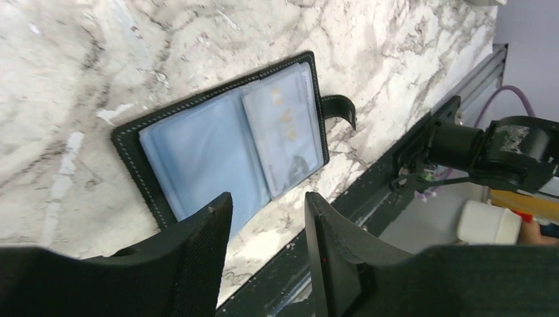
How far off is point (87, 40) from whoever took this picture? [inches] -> 5.2 in
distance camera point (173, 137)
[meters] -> 0.164 m
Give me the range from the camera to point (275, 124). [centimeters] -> 21.1 cm
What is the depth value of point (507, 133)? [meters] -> 0.335 m
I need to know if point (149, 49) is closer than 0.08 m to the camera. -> nope
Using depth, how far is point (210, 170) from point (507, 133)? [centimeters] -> 34.9 cm
